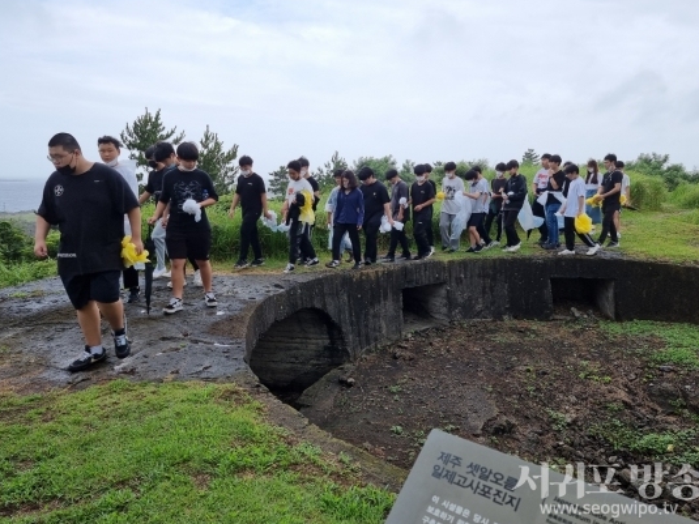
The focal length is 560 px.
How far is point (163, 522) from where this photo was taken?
2684 mm

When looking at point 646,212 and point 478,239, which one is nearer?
point 478,239

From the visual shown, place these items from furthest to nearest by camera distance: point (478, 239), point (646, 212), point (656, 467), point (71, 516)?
point (646, 212), point (478, 239), point (656, 467), point (71, 516)

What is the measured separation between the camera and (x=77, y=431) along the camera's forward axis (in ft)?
11.7

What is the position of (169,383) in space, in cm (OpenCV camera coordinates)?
(-141, 95, 439)

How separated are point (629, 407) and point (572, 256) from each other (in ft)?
13.6

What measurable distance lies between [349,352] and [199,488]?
6060mm

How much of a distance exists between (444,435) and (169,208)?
16.1 ft

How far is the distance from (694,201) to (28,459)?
20.5 meters

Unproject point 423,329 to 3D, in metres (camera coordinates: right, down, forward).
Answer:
(1.36, 1.24, 10.31)

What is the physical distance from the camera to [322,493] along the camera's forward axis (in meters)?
2.89

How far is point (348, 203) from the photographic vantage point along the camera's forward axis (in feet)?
29.1

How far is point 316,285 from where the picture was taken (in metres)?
8.54

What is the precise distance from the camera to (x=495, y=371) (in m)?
8.24

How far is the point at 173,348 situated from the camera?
522 centimetres

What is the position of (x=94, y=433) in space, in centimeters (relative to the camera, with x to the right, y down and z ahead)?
(-160, 107, 353)

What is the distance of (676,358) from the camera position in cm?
824

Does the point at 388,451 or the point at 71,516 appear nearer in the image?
the point at 71,516

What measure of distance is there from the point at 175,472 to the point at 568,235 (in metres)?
9.02

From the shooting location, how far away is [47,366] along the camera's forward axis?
15.8ft

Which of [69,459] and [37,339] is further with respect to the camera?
[37,339]

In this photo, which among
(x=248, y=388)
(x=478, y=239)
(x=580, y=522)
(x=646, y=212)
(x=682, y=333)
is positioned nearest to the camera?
(x=580, y=522)

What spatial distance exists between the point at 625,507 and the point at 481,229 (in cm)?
1043
